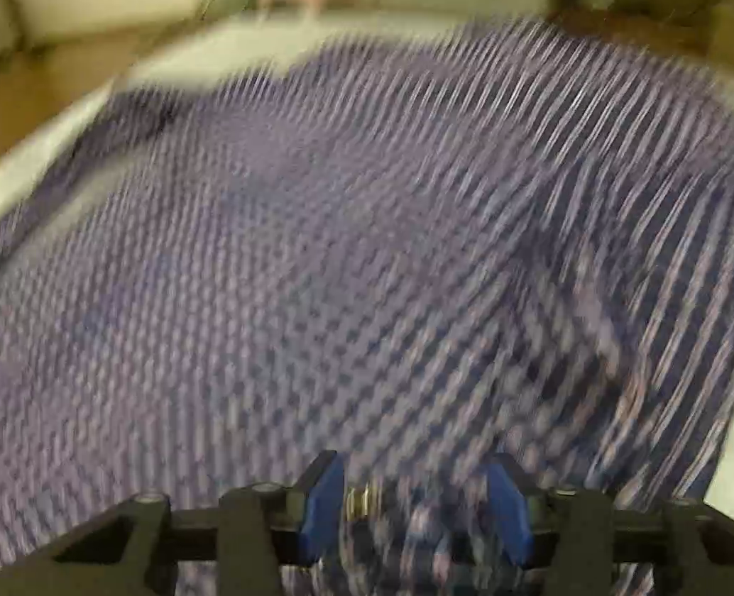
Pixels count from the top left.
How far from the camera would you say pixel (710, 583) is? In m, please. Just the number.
0.054

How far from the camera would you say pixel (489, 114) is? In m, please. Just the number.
0.357

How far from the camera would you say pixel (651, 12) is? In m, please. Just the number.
1.333

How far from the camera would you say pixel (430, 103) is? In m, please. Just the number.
0.381

